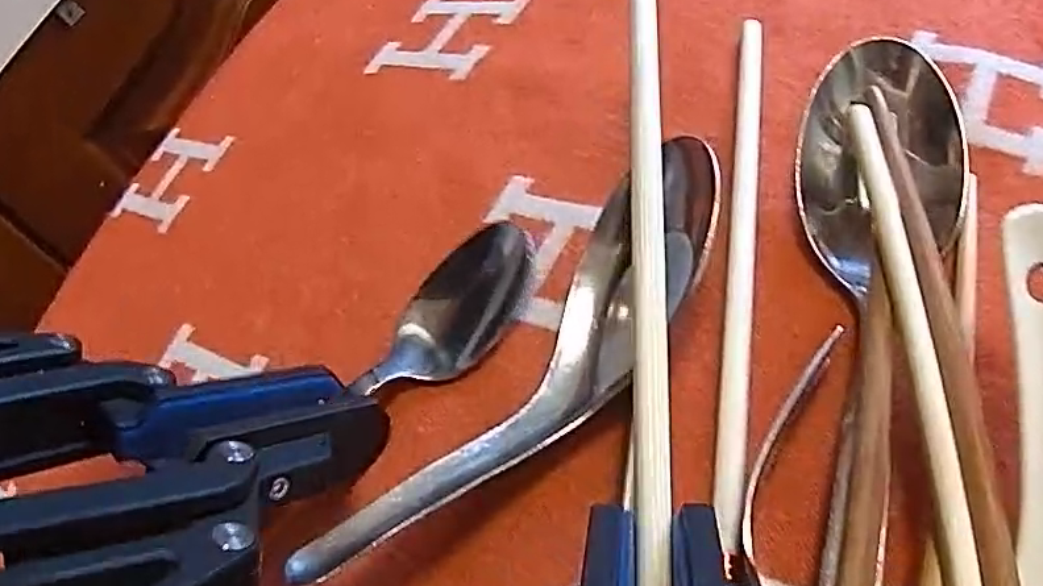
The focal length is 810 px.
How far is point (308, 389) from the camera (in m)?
0.174
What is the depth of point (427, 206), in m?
0.220
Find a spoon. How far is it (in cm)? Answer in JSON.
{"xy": [473, 296], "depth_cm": 19.4}
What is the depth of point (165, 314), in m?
0.230
